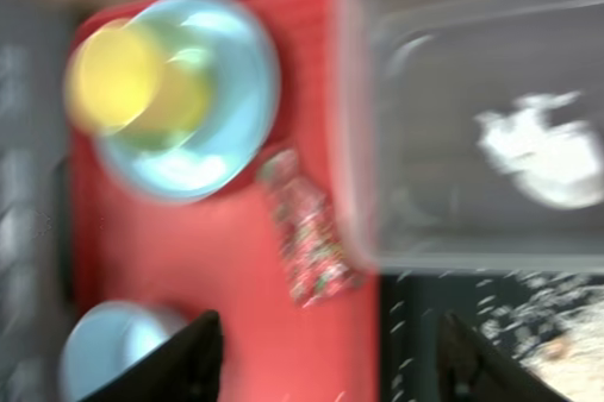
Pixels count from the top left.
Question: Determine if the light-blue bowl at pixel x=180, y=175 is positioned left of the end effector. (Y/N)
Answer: Y

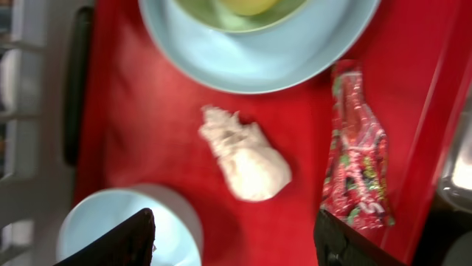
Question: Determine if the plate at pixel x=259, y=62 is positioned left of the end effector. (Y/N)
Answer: N

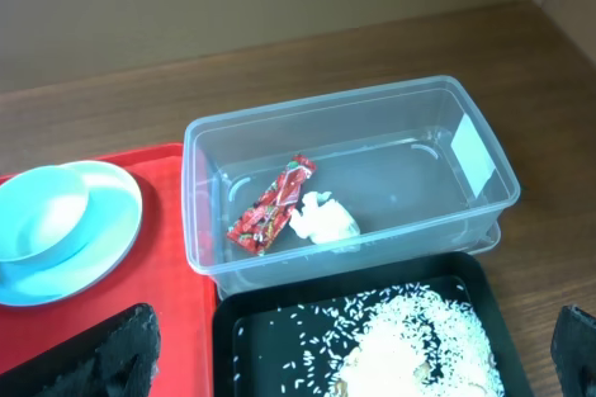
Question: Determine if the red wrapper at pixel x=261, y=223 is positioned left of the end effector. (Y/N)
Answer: Y

